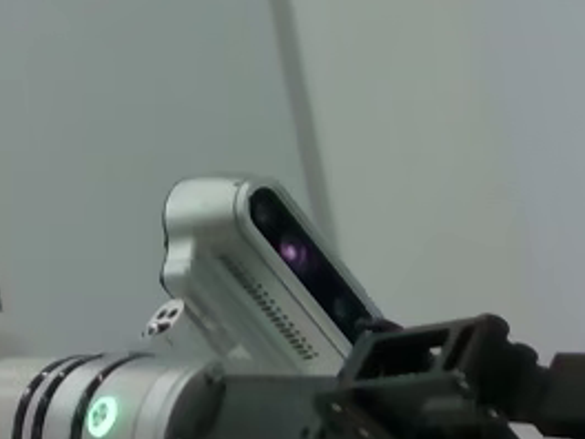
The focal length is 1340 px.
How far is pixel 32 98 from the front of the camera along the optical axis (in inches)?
59.88

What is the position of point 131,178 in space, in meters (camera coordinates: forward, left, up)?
(1.536, 0.185, 0.047)

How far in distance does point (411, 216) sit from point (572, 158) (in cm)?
33.1

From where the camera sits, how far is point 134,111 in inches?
60.33

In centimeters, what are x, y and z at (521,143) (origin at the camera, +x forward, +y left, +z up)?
(104.8, -17.8, 5.9)

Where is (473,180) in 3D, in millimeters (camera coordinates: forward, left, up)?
(1148, -153, 33)

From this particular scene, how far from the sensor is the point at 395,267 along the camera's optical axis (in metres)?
1.363

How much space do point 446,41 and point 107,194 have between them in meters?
0.540

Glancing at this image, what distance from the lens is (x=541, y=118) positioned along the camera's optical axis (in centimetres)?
100.8

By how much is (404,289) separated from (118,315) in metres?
0.368

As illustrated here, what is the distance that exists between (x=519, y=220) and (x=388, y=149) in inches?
10.25

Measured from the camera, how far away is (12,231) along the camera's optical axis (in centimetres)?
152.6

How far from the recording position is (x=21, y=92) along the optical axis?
1.520 meters

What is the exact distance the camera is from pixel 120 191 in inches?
60.47

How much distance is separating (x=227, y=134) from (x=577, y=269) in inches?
24.45

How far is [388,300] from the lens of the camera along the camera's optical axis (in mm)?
1405

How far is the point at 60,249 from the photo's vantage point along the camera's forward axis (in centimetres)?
153.3
